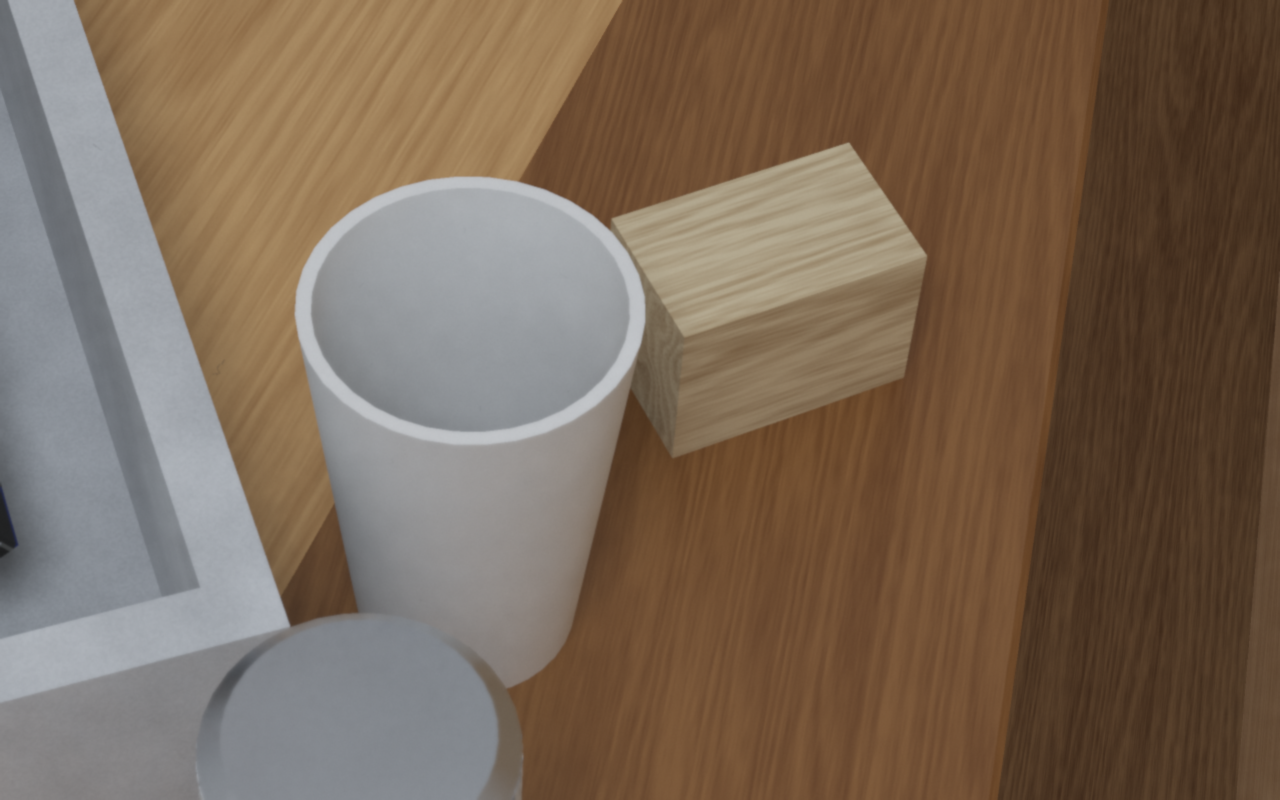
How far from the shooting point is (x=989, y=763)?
0.65 meters

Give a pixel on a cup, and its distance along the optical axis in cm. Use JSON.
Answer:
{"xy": [470, 354], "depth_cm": 64.4}

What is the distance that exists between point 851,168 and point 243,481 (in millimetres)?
156

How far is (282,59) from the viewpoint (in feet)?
2.53

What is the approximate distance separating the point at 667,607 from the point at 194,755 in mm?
123

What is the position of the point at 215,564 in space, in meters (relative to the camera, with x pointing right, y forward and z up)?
(-0.081, 0.583, -0.032)

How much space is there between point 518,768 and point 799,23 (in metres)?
0.34

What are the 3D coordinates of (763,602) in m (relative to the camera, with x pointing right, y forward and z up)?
(0.027, 0.675, -0.045)

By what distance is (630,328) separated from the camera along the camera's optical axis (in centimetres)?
58.9

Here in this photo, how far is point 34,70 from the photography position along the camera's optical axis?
661 millimetres

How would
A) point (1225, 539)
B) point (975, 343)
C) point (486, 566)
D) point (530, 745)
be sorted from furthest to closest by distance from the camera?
point (1225, 539) > point (975, 343) > point (530, 745) > point (486, 566)

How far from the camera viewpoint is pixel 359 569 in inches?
24.90

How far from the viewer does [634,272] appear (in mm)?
598

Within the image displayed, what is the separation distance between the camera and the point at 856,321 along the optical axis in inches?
27.17

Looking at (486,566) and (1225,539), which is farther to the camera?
(1225,539)

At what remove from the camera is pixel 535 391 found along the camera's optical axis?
64.6 cm

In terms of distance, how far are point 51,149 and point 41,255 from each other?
0.07m

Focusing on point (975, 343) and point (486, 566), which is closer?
point (486, 566)
